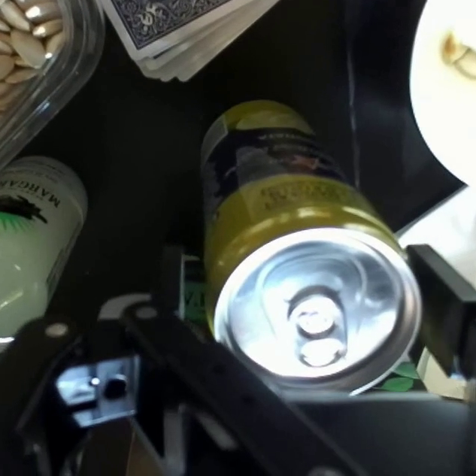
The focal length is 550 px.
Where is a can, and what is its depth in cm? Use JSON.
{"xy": [313, 309], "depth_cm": 14.2}
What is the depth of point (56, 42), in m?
0.205
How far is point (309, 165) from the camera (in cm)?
17.3
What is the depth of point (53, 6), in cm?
20.2
